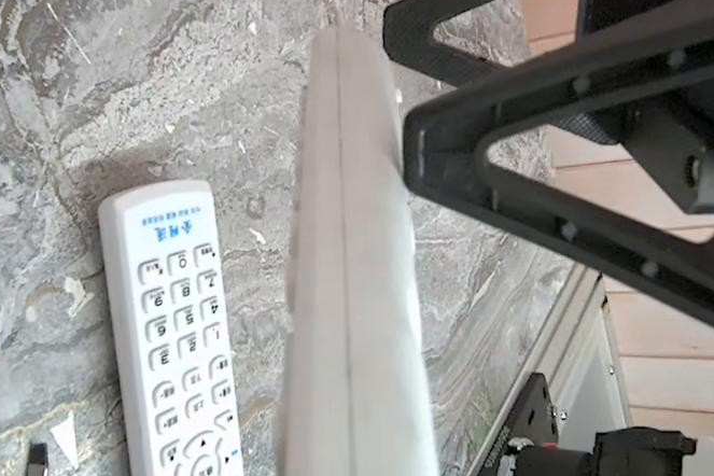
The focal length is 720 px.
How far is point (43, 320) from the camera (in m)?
0.263
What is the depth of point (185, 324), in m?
0.288
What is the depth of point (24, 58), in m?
0.266
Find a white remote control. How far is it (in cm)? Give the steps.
Position in the image: (162, 251)
Opposite edges: (127, 439), (239, 425)
Span in pixels = sqrt((239 - 127)**2 + (439 - 425)**2) = 113 px
Real span ~ 4.7 cm
Distance = focal length * real span / span in pixels = 720 * 4.7 / 113 = 29.9 cm
